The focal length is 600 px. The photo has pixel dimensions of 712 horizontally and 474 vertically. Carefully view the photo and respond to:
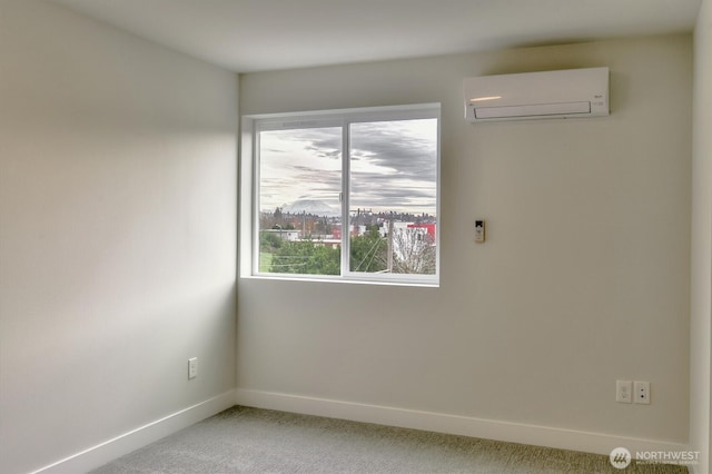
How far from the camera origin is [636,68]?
319cm

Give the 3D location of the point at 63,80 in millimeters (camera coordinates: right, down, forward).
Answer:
(-1388, -743, 2844)

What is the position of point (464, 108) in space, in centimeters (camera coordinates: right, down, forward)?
(63, -75, 347)

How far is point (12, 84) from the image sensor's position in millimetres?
2600

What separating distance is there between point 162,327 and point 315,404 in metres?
1.11

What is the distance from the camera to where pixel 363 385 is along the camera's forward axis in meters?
3.80

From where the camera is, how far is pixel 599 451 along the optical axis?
128 inches

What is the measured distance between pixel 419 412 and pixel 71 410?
1.94 m

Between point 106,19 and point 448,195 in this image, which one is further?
point 448,195

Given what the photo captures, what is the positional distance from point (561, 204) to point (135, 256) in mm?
2374

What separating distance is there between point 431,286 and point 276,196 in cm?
131

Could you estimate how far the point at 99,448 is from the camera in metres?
3.05

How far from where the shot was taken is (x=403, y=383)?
3705 millimetres

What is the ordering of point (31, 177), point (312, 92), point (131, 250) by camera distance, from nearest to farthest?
1. point (31, 177)
2. point (131, 250)
3. point (312, 92)

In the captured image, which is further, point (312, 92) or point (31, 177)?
point (312, 92)

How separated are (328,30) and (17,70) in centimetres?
148

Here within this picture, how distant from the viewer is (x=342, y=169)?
4016 mm

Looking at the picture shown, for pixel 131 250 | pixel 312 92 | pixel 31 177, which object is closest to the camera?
pixel 31 177

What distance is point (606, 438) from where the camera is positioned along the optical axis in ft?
10.6

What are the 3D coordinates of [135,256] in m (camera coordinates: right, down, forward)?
(-1.21, 0.11, 3.28)

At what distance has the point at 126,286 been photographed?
10.6 feet

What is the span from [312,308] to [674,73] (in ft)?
8.19
